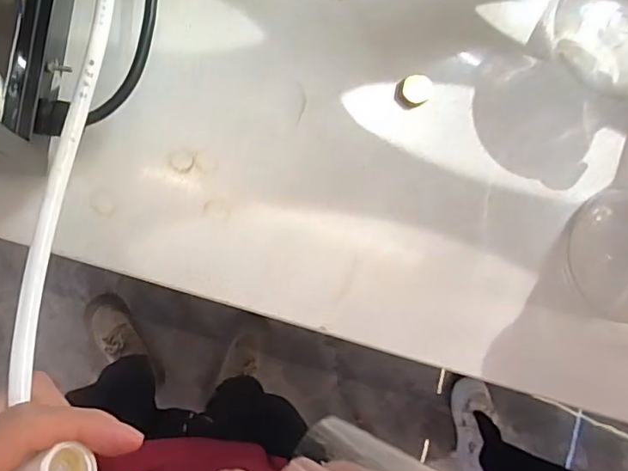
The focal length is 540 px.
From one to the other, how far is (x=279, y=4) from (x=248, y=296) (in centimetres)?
22.8

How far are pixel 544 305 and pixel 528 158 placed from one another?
4.58 inches

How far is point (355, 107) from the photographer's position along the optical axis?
43.4 centimetres

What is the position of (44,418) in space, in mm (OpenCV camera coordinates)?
(-105, 71, 200)

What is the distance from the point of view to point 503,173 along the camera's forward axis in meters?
0.458

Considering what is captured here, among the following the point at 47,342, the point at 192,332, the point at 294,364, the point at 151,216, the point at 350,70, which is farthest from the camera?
the point at 294,364

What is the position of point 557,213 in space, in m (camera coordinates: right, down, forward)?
(0.186, -0.019, 0.459)

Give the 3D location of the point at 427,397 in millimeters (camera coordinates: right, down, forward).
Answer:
(280, 417, 1488)

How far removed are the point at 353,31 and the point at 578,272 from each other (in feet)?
0.855

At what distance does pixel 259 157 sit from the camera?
0.418 meters

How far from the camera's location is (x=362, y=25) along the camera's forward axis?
0.433 meters

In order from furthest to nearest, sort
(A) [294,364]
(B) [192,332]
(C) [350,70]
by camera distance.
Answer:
(A) [294,364] > (B) [192,332] > (C) [350,70]

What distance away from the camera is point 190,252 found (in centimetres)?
40.3

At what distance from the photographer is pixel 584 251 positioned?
0.478m

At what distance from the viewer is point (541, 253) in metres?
0.460

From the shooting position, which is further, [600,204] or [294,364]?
[294,364]

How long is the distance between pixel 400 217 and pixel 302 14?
17.8 cm

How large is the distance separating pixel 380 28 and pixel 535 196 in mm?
181

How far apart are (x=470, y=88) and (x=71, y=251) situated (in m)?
0.334

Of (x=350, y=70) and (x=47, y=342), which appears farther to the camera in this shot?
(x=47, y=342)

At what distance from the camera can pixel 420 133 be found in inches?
17.37

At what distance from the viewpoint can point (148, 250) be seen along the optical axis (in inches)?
15.43

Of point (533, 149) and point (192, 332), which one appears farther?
point (192, 332)
